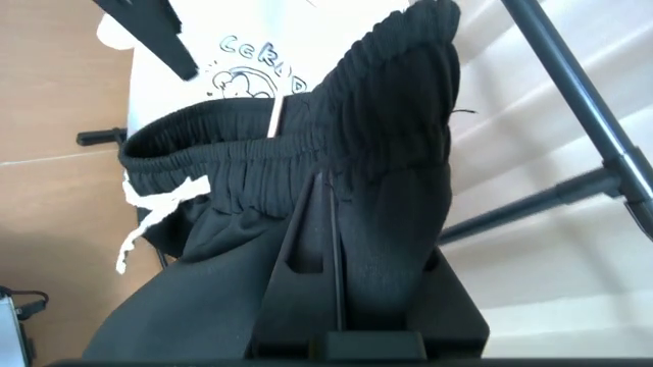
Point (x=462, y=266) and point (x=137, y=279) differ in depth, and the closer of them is point (x=462, y=266).
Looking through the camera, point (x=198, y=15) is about 58.5 cm away.
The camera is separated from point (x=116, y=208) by 113.8 cm.
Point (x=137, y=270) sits 107.2 cm from the camera.
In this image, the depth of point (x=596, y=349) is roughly 55.7 cm.
